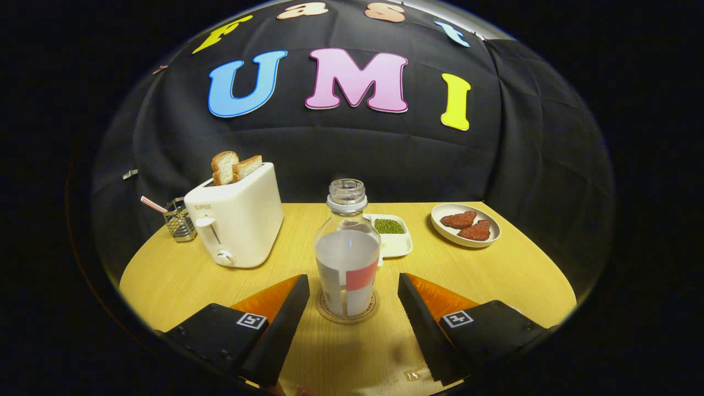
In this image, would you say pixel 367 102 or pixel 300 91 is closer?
pixel 300 91

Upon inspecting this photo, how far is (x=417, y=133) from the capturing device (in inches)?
23.14

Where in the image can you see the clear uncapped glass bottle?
(347, 247)

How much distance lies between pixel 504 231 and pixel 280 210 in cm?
64.1

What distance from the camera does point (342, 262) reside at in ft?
0.439

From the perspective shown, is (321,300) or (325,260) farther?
(321,300)

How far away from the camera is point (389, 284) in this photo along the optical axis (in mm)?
265

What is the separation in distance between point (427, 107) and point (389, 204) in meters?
0.451

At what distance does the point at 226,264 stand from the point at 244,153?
0.439m

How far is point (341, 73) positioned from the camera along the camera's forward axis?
441 millimetres

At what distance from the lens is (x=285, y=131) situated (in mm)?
502

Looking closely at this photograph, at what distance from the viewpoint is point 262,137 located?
0.495 m

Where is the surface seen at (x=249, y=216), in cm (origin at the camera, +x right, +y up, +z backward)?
(-16.8, -2.1, -24.8)

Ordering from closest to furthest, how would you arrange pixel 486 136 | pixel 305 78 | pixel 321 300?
pixel 321 300 → pixel 305 78 → pixel 486 136

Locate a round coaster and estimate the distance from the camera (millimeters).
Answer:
(348, 319), 195 millimeters

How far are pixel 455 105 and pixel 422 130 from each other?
235 mm

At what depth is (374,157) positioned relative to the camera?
601mm

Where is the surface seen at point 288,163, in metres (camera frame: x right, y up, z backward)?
(-0.225, 0.161, -0.553)

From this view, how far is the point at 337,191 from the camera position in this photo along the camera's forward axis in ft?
0.427
